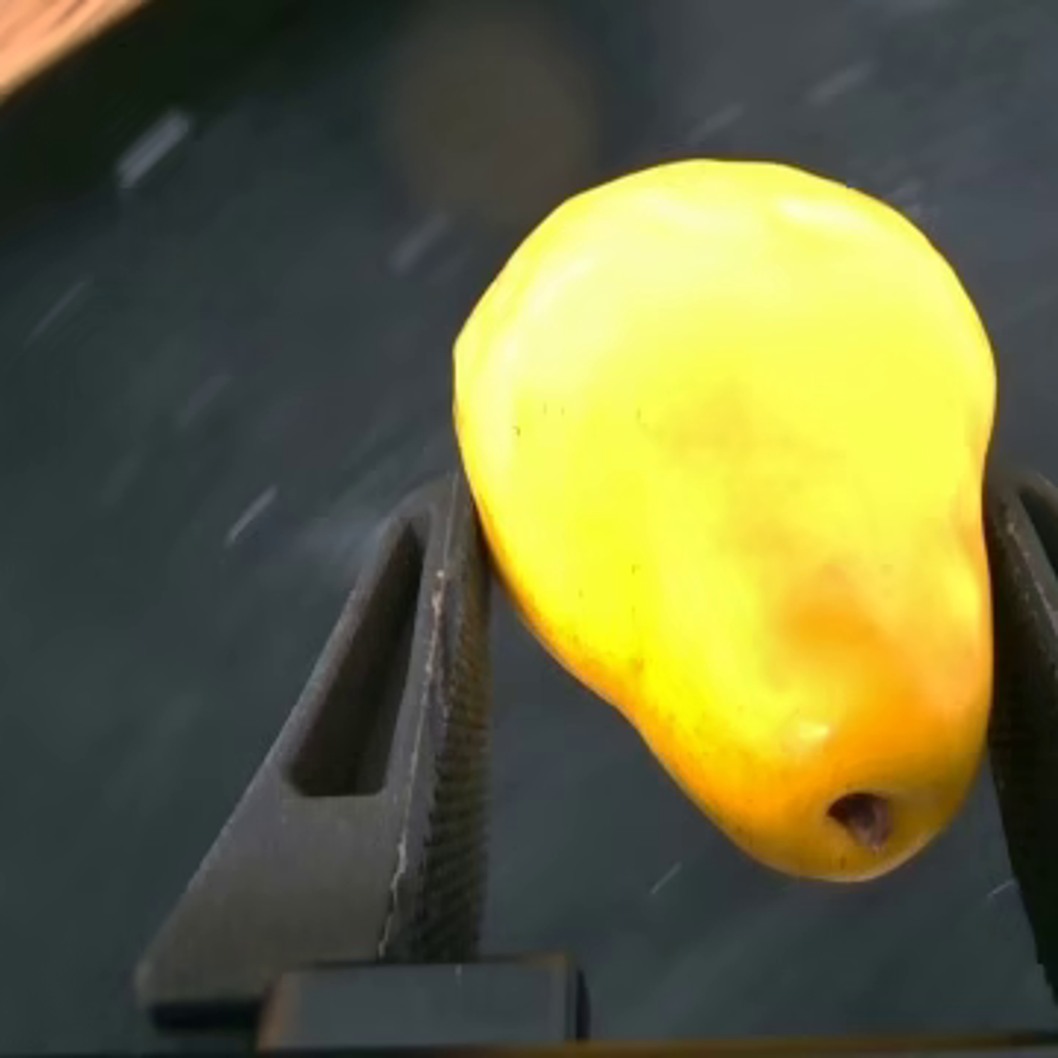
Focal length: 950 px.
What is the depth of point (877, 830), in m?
0.084
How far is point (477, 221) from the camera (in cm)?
22.0
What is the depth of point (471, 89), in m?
0.214
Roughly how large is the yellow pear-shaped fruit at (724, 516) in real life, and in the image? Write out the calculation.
Physical size ≈ 7.0 cm
Edges: (721, 826), (728, 162)
Size in the image = √((728 − 721)² + (826 − 162)²) = 664 px
